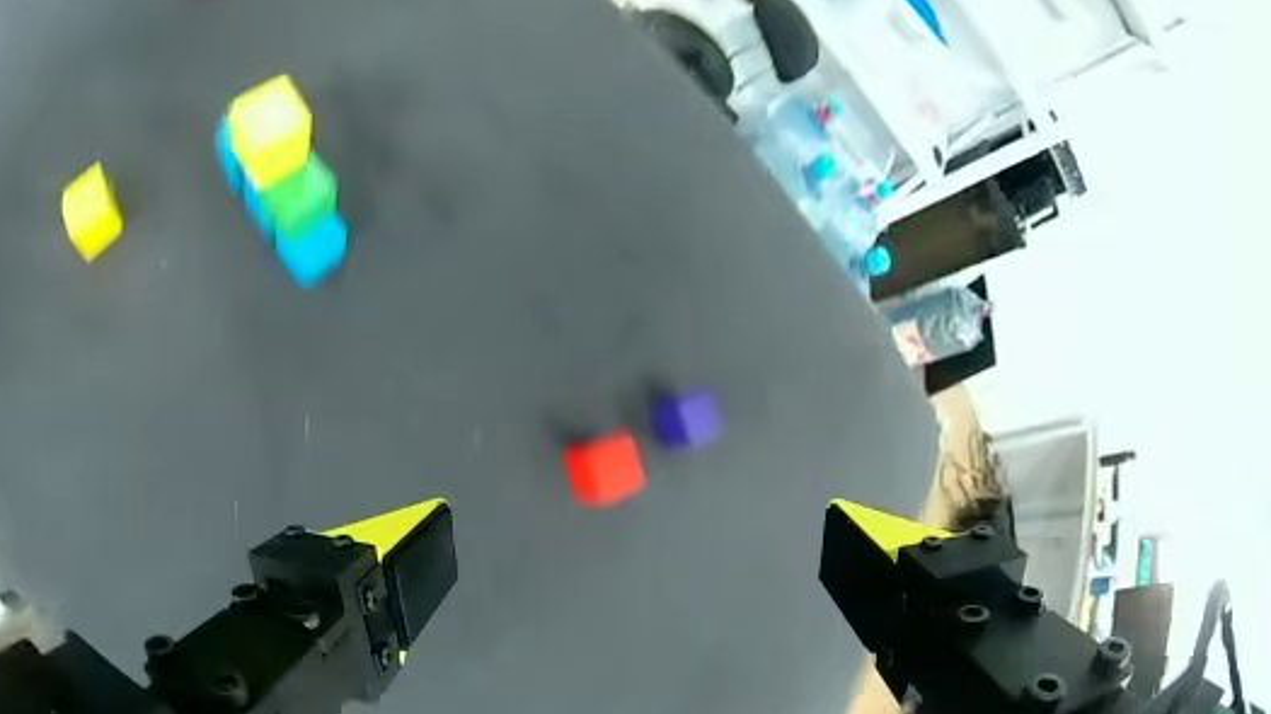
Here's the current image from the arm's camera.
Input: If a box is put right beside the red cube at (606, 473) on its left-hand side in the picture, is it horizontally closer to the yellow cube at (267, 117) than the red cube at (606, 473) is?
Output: Yes.
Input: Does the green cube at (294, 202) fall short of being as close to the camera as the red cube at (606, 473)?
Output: No.
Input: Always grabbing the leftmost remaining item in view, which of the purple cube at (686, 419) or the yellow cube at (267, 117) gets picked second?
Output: The purple cube.
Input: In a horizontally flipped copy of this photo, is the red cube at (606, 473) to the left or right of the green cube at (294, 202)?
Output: Left.
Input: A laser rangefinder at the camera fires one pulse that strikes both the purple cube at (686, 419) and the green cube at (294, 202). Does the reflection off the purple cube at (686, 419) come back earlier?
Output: No.
